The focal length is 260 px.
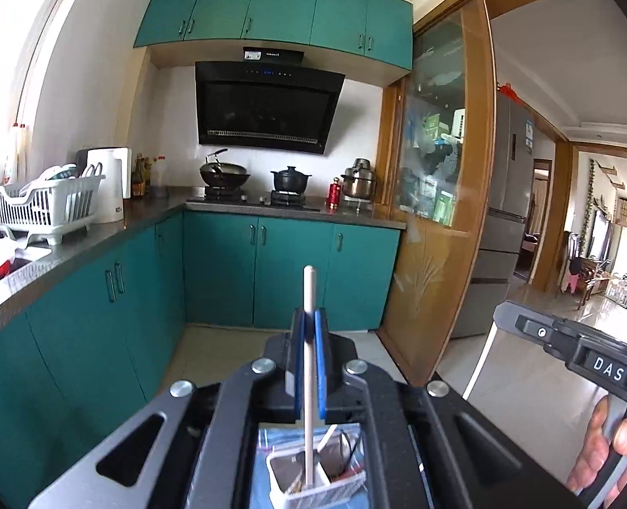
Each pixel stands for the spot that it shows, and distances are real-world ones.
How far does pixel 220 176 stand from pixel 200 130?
465mm

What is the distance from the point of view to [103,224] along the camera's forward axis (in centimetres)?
66.5

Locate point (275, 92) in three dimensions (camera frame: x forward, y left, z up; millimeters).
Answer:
(1400, 231, 1001)

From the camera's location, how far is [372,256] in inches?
61.77

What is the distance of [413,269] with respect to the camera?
4.735 feet

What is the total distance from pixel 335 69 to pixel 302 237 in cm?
123.2

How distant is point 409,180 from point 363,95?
81.7 cm

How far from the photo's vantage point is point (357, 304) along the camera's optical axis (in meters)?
1.659

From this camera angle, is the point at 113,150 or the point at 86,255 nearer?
the point at 86,255

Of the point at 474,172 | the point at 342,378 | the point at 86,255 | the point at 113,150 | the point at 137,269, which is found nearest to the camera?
the point at 342,378

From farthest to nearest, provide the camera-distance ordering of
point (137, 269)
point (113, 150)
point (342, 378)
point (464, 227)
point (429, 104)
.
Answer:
point (429, 104), point (464, 227), point (137, 269), point (113, 150), point (342, 378)

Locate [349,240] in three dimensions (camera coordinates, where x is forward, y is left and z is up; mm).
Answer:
(1511, -209, 79)

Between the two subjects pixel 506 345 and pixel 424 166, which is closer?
pixel 424 166

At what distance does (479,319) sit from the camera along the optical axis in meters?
1.695

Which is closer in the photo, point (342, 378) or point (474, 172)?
point (342, 378)

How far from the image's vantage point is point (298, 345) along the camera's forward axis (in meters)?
0.093

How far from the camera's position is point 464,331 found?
1704 millimetres

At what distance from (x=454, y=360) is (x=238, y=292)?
4.893ft

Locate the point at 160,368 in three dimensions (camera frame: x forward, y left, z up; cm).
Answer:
(99.4, 70.9, -53.9)

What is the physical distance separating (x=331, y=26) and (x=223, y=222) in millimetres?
1368

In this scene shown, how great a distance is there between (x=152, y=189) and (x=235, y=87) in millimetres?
805

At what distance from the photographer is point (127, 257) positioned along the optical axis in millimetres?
717

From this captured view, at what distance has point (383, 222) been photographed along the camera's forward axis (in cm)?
150.1
